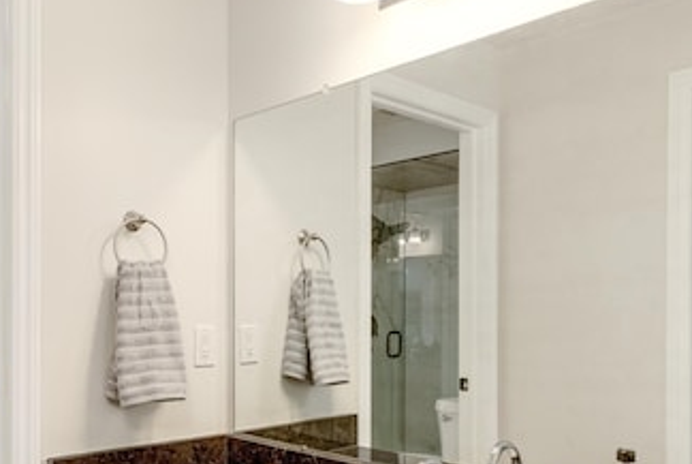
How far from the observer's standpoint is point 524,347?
1480mm

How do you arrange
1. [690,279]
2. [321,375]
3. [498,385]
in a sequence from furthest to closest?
[321,375]
[498,385]
[690,279]

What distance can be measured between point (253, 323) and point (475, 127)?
31.6 inches

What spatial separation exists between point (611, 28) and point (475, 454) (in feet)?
2.83

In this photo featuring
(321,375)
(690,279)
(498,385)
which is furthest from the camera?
(321,375)

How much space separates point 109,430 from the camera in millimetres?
1692

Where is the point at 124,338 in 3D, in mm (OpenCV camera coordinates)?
(-543, 262, 1665)

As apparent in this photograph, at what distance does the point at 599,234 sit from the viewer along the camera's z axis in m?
1.39

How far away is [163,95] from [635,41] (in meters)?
1.13

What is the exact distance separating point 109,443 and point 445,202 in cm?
101

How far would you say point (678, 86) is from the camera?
1324mm

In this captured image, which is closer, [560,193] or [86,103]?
[560,193]

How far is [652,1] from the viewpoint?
1343mm

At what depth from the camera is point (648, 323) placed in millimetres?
1311

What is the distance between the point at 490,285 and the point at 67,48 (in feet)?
3.74

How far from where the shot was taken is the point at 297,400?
1873 millimetres

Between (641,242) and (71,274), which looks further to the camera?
(71,274)

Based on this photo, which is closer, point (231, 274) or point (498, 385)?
point (498, 385)

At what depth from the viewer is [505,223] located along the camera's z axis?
1530 millimetres

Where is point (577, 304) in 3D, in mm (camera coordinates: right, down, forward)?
(433, 143, 1412)

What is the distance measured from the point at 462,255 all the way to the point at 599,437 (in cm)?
46

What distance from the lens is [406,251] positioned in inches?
66.6

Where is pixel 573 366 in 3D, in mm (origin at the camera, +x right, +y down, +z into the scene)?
(427, 262, 1405)
